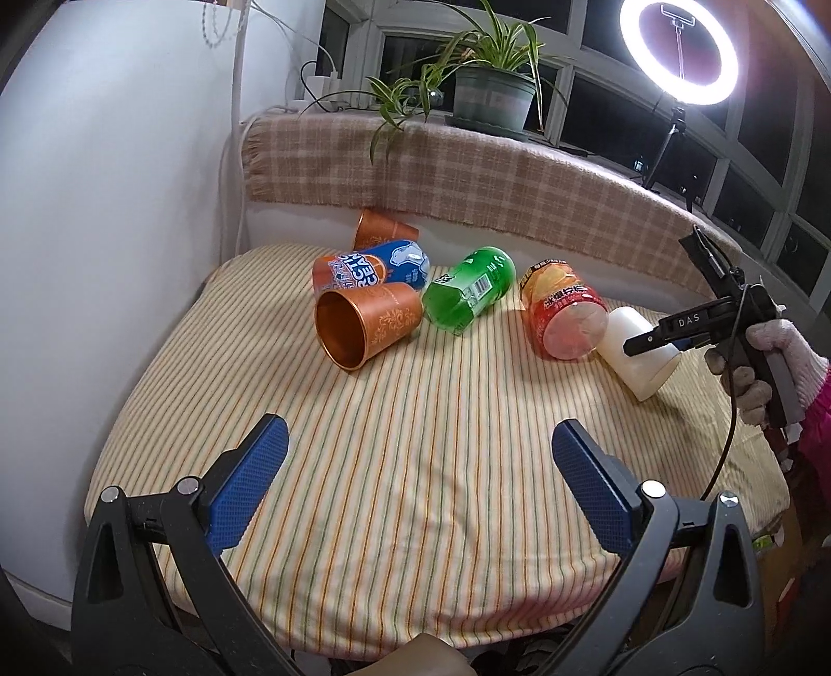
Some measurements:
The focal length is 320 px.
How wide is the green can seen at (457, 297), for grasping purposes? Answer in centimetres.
5.6 cm
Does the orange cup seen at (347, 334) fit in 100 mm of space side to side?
yes
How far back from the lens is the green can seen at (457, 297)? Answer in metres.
0.315 m
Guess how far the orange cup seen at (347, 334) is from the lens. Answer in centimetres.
30.6 cm
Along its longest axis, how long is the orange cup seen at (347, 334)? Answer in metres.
0.100 m
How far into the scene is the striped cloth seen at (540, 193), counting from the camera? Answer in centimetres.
39.8 cm
